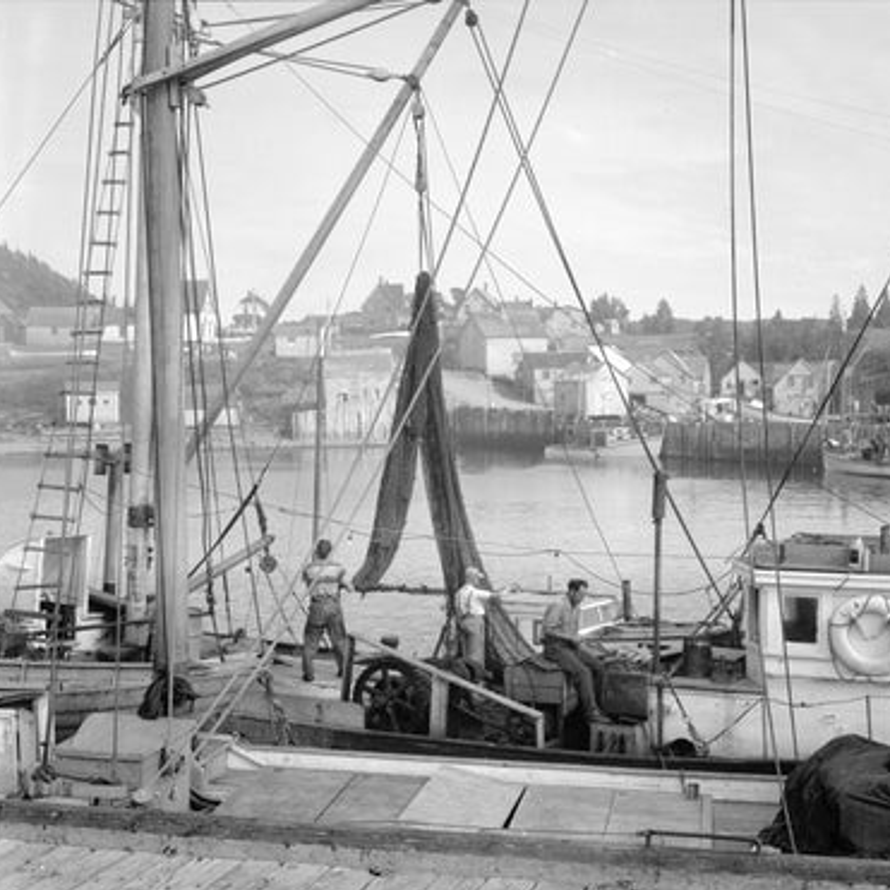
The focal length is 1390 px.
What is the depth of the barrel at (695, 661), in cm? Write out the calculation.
Endpoints: (695, 639), (695, 678)
Actual size: about 32.9 cm
Apparent size = 678 - 639 = 39 px
Depth = focal length * actual size / apparent size = 1390 * 32.9 / 39 = 1172.6 cm
